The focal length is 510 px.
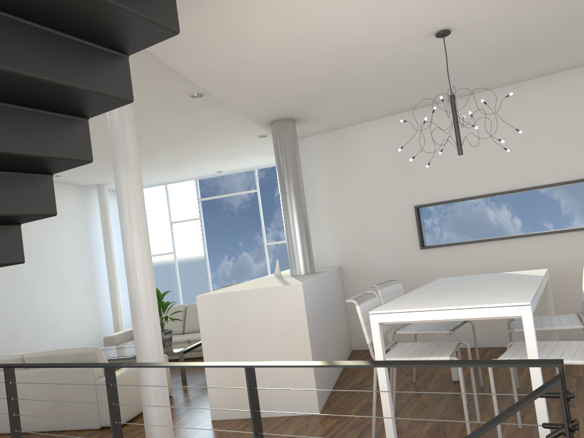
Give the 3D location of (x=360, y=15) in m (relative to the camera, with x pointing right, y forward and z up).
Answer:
(0.35, 2.56, 1.10)

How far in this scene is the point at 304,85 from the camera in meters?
3.54

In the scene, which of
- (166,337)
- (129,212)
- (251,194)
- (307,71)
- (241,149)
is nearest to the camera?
(129,212)

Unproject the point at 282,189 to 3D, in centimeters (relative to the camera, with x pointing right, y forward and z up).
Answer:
(-9, 439, 37)

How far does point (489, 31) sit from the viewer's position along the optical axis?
3001 millimetres

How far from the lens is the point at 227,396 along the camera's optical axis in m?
3.39

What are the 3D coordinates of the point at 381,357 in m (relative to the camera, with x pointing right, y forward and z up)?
(0.42, 2.37, -0.59)

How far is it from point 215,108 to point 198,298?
188 cm

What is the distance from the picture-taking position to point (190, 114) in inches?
180

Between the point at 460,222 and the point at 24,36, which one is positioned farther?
the point at 460,222

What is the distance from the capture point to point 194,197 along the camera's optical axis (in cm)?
824

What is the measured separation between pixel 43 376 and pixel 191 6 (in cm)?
282

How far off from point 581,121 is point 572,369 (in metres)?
1.93

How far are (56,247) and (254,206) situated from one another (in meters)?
2.91

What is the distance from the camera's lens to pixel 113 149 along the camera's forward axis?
2.80 m

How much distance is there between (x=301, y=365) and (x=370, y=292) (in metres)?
1.50

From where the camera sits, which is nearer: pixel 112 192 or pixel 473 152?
pixel 473 152

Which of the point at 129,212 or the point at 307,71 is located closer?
the point at 129,212

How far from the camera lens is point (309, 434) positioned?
2909mm

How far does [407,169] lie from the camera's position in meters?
4.71

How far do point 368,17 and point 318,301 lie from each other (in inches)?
77.4

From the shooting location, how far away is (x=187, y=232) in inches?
325

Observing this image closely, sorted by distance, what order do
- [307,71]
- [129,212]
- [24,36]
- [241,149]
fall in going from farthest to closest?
[241,149], [307,71], [129,212], [24,36]
